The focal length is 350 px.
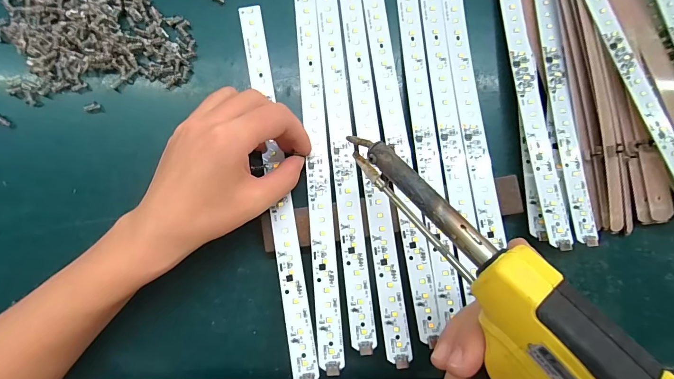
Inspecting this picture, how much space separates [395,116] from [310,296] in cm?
15.0

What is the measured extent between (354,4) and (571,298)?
253 millimetres

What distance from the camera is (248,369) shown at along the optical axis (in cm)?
26.7

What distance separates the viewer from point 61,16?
10.50 inches

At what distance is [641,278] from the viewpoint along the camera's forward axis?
0.945 ft

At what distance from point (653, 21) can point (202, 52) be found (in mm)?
369

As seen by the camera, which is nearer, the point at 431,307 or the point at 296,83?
the point at 431,307

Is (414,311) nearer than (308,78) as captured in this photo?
Yes

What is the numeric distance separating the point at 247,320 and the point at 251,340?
0.051 feet

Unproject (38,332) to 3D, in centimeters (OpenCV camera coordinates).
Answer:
(-17.5, 8.4, 19.9)

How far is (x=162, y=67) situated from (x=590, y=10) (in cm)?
33.7

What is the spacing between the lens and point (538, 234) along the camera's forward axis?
26.7 cm

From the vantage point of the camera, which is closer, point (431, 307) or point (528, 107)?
point (431, 307)

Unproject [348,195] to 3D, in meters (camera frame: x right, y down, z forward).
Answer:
(0.008, 0.004, 0.260)

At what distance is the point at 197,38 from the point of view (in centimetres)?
27.6

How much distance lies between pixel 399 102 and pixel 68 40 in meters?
0.264

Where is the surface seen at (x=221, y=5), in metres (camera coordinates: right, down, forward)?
(-0.095, -0.150, 0.281)

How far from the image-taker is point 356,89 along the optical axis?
275 mm

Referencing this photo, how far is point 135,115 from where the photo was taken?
27.3cm

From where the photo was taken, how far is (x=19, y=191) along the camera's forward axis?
0.265m

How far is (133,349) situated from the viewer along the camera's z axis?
256 mm
